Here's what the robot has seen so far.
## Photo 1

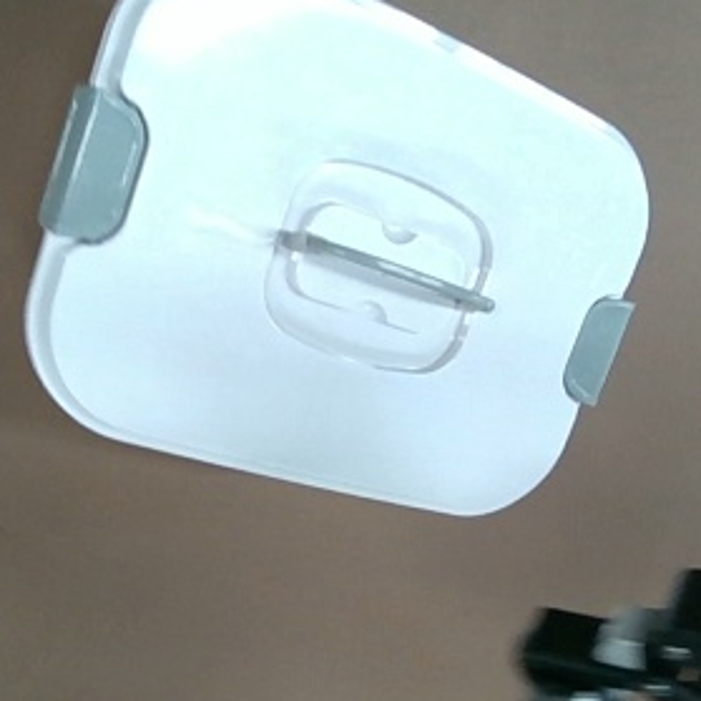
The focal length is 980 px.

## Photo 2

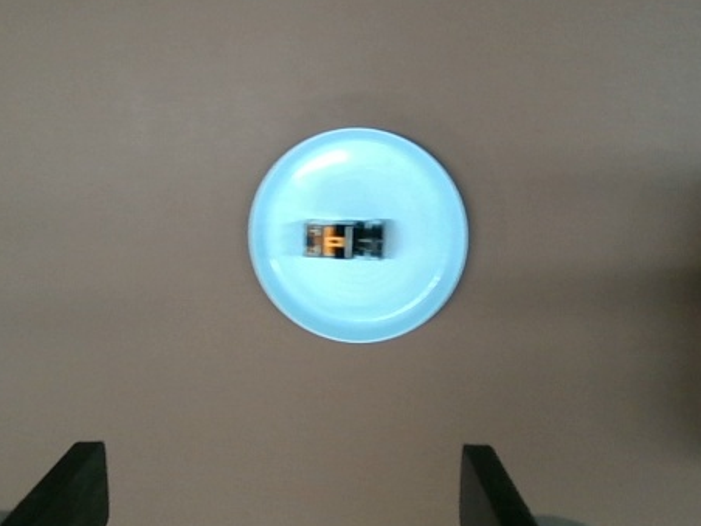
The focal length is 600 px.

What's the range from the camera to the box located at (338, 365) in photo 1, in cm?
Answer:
51.0 centimetres.
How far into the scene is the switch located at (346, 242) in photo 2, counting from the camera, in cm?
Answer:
49.8 centimetres.
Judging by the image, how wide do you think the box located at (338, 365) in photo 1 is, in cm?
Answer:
23.8 centimetres.
